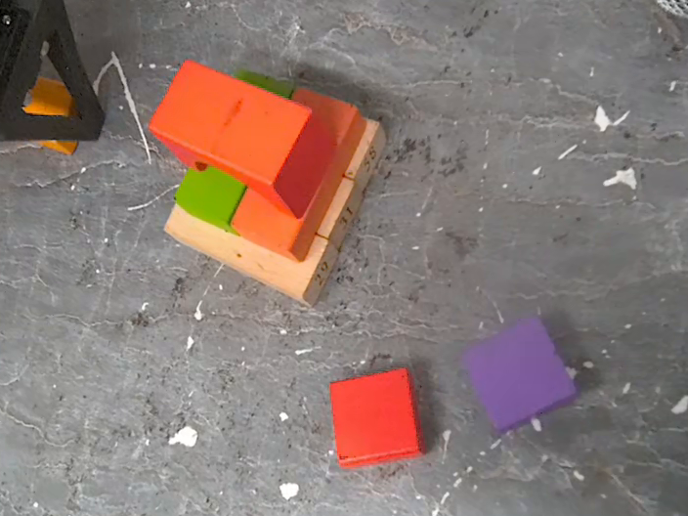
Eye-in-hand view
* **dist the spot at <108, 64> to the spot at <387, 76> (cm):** 15.1
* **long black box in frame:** NO
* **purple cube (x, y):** <521, 371>
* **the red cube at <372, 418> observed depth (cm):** 23.5
